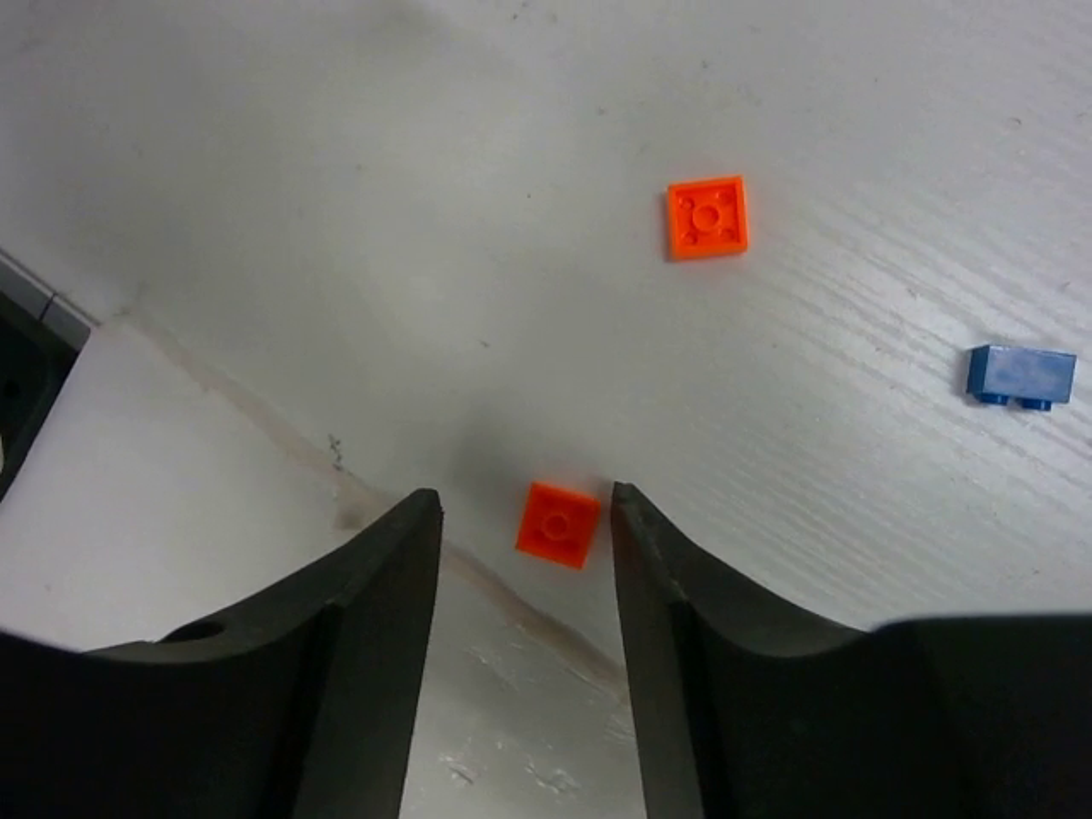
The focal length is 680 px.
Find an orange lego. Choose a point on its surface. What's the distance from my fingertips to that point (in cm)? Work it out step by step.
Where the fingertips would meet: at (525, 501), depth ≈ 14.9 cm
Orange lego: at (707, 212), depth ≈ 14.7 cm
Forward = object depth - fingertip depth = 14.7 - 14.9 = -0.2 cm
Right of the fingertips ≈ 4.0 cm
Down from the fingertips ≈ -6.3 cm
Distance = √(forward² + right² + down²) = √((-0.2)² + 4.0² + (-6.3)²) = 7.5 cm
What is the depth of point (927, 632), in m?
0.034
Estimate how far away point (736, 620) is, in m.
0.076
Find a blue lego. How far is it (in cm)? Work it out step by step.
Position in the image: (1033, 376)
Edge pixels: (1018, 399), (1024, 348)
Size in pixels = √((1024 - 1018)² + (399 - 348)²) = 51 px
Actual size ≈ 1.0 cm
Depth = focal length · actual size / size in pixels = 680 · 1.0 / 51 = 13.3 cm
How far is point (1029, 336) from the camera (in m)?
0.136
